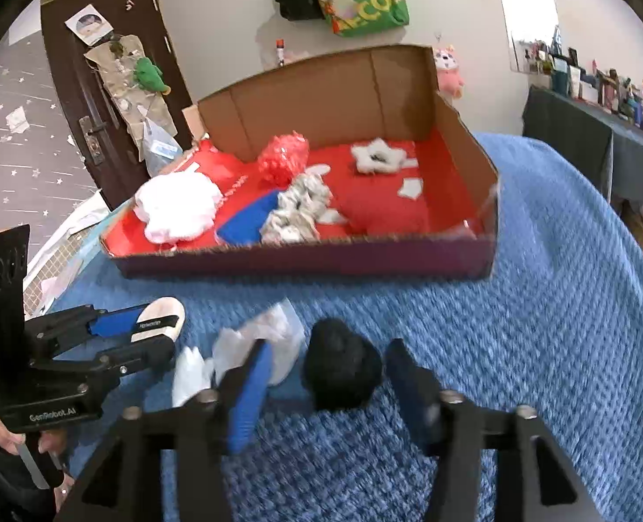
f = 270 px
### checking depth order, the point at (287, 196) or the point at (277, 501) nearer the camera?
The point at (277, 501)

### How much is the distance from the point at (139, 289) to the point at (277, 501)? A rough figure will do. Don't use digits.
Two hundred thirty-eight millimetres

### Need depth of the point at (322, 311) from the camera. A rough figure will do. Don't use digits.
One hundred sixty millimetres

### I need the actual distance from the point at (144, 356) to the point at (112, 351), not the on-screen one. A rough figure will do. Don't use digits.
Twenty-one millimetres

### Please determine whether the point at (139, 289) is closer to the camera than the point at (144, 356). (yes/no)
No

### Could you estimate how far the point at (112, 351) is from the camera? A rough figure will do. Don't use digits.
One hundred seventeen millimetres

